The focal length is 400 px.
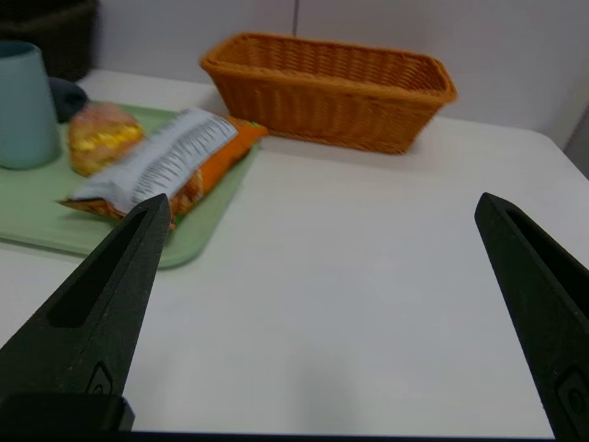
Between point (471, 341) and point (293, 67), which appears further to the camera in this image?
point (293, 67)

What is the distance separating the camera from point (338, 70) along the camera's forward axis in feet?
1.905

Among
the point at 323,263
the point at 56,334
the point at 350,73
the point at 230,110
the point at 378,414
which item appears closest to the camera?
the point at 56,334

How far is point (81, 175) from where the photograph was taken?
1.241 feet

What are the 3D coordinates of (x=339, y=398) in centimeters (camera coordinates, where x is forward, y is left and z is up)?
(22.5, -2.6, -10.1)

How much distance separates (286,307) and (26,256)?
0.648 feet

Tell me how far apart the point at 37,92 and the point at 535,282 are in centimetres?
42.1

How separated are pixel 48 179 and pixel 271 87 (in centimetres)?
24.7

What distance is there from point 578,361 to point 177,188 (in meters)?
0.285

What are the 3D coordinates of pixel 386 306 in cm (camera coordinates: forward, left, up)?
(28.6, -6.6, -6.1)

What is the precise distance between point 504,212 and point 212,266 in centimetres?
23.0

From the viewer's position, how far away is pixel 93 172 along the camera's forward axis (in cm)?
36.9

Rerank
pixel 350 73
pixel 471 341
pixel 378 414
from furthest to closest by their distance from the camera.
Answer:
pixel 350 73
pixel 471 341
pixel 378 414

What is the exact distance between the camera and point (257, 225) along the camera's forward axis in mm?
346

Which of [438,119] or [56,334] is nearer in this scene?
[56,334]

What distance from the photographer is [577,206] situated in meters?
0.421

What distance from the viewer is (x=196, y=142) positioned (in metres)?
0.355

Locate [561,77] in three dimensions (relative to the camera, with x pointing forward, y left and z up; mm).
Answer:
(569, -379, 205)

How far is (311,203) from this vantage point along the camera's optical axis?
38.0 cm

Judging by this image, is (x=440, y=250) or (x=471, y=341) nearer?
(x=471, y=341)

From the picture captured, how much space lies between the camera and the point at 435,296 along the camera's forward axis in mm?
297

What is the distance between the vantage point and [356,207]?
38.4 cm

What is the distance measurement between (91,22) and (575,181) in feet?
2.271
